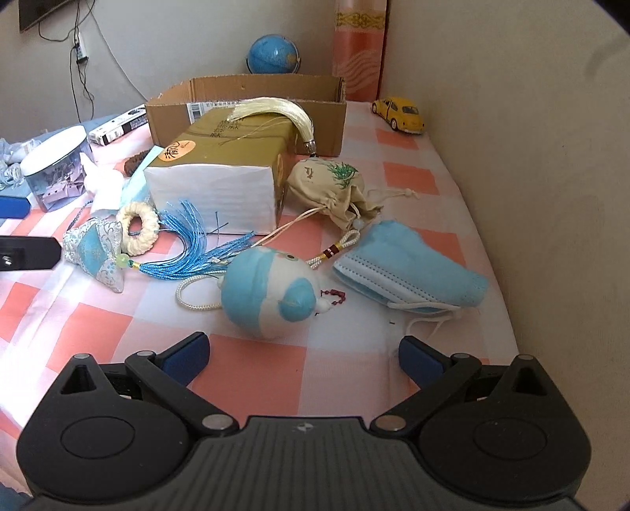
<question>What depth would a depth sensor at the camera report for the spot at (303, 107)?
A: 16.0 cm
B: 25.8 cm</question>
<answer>B</answer>
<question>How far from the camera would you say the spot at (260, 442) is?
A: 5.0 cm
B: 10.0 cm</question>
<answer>A</answer>
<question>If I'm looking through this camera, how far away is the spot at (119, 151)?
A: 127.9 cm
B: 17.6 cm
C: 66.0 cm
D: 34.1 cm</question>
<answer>D</answer>
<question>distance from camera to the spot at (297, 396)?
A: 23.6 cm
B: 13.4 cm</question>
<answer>B</answer>
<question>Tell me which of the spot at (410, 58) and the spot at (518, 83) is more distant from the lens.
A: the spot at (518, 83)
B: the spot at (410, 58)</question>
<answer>B</answer>
